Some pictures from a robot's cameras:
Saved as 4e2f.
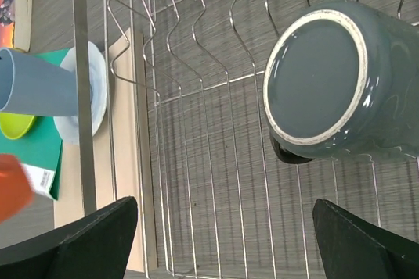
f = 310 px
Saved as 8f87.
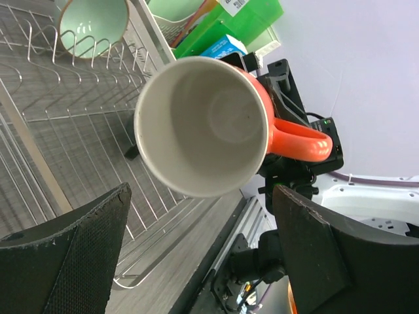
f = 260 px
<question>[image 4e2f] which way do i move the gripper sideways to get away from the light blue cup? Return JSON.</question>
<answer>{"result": "right"}</answer>
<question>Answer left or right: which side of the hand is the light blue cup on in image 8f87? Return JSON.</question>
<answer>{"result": "left"}</answer>
